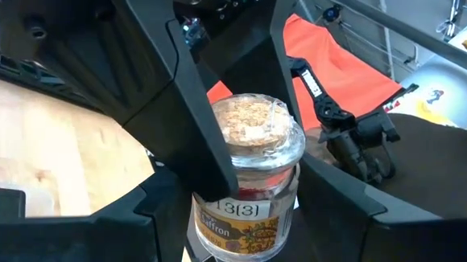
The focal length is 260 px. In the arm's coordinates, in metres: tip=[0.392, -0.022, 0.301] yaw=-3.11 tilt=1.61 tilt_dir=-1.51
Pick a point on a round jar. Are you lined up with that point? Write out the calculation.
Round jar: at (253, 173)
Spot straight below the gripper: below the picture
Offset right in the picture ~ -0.007 m
Offset up in the picture ~ -0.028 m (measured parallel to the ground, though from here the point appears above the landing spot)
Picture right, in the arm's axes = (cos(yaw), sin(yaw)) = (cos(-3.11), sin(-3.11)) = (-1.000, -0.032)
Picture up, in the arm's axes = (-sin(yaw), cos(yaw)) = (0.032, -1.000)
Move = offset right * picture right + offset up * picture up = -0.007 * (-1.000, -0.032) + (-0.028) * (0.032, -1.000) = (0.006, 0.028) m
Target = tip + move = (0.392, -0.022) + (0.006, 0.028) = (0.398, 0.006) m
Distance to move = sqrt(0.006**2 + 0.028**2) = 0.029 m
Lined up (within 0.02 m)? 0.029 >= 0.02, so no
